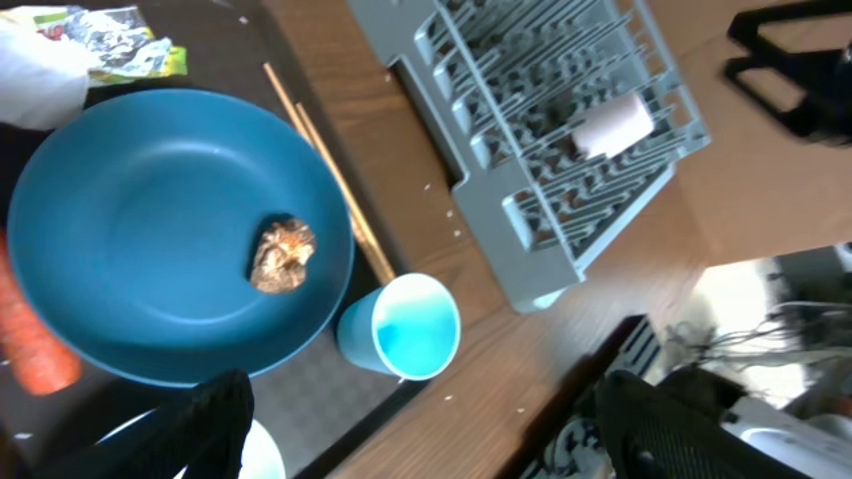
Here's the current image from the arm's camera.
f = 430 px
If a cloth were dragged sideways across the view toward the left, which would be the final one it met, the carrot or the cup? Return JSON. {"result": "the carrot"}
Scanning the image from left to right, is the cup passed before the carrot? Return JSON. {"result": "no"}
